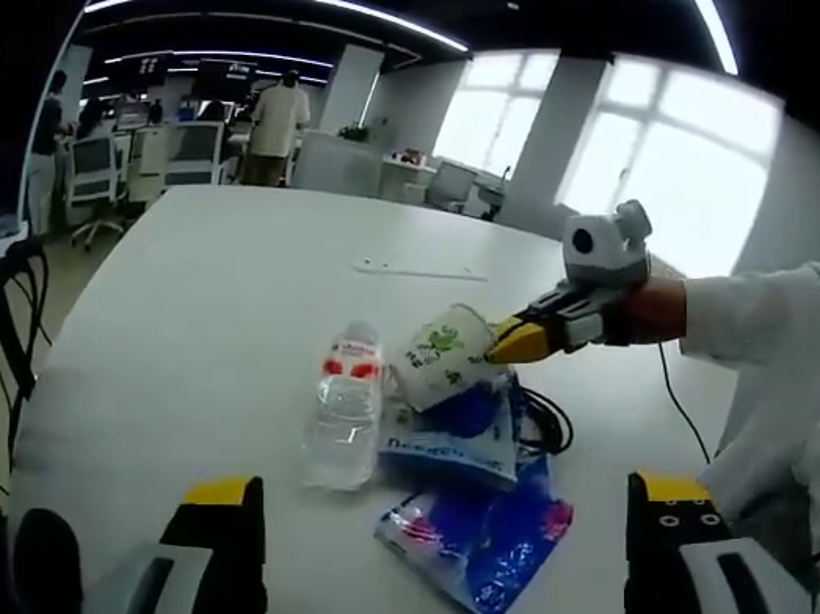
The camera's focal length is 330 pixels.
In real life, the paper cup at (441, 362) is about 8.6cm long.
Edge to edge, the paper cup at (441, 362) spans 6.1cm.
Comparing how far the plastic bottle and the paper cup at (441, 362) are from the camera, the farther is the paper cup.
